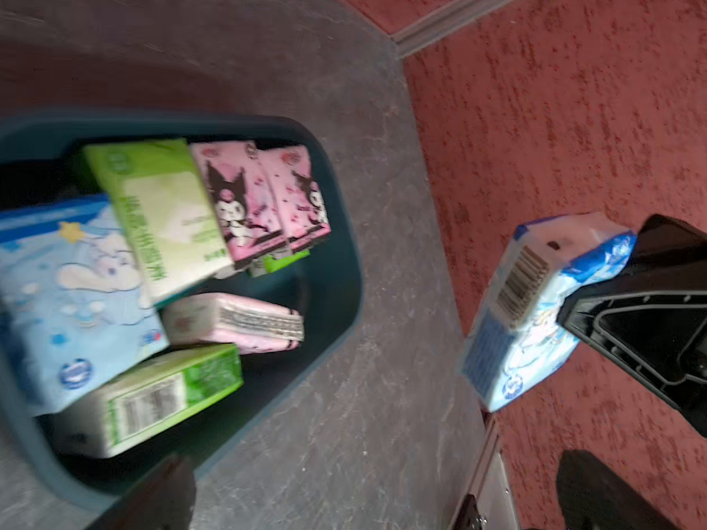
Reaching the light green pack at (147, 175) means the fingers travel 11 cm left, 3 cm up and 13 cm forward.
Reaching the pink pack at (227, 161) means the fingers travel 9 cm left, 3 cm up and 17 cm forward.
Measured from the fingertips, the blue pocket tissue pack at (79, 320) is 13 cm away.
The dark teal storage box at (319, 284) is positioned to the gripper's left.
The dark teal storage box lies at roughly 35 cm from the camera.
